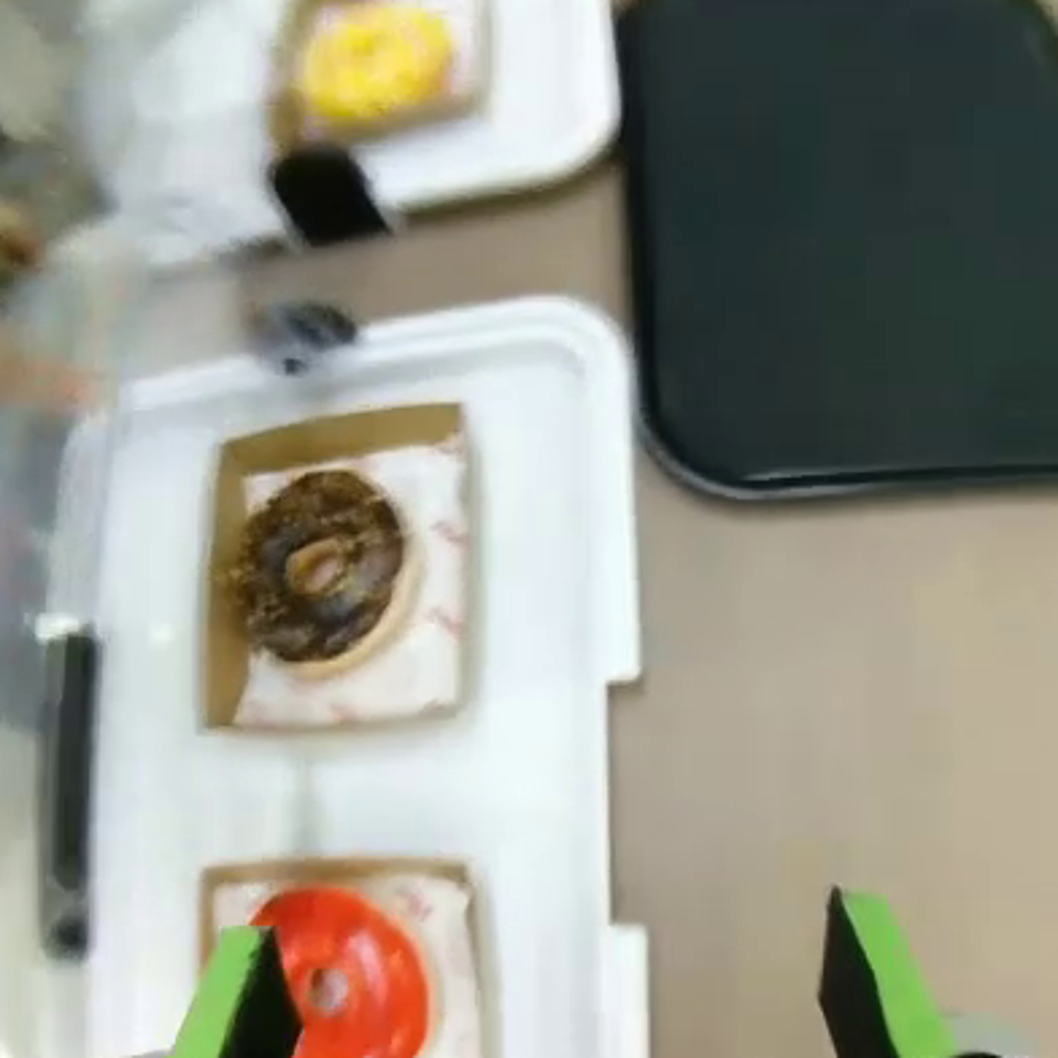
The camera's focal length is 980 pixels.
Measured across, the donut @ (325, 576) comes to 8.8 cm.
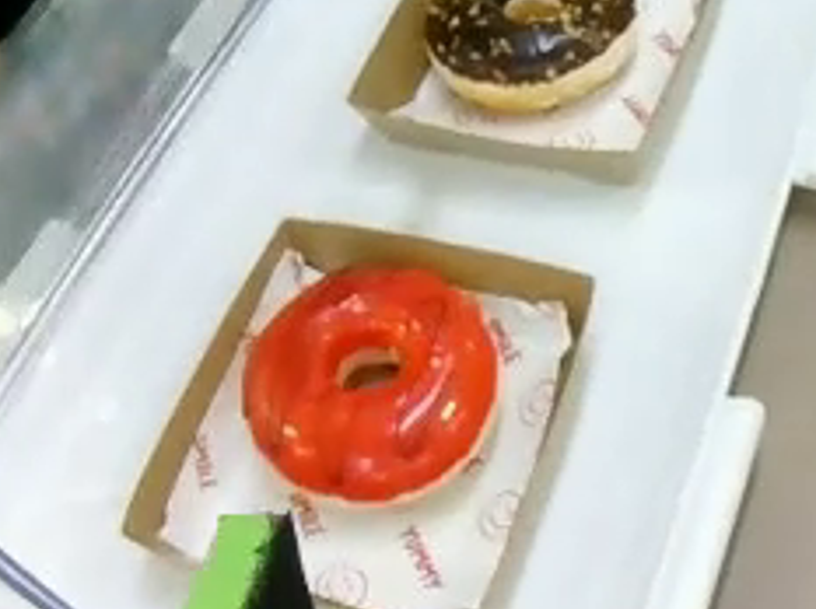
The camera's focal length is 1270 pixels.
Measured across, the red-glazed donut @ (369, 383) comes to 9.0 cm.
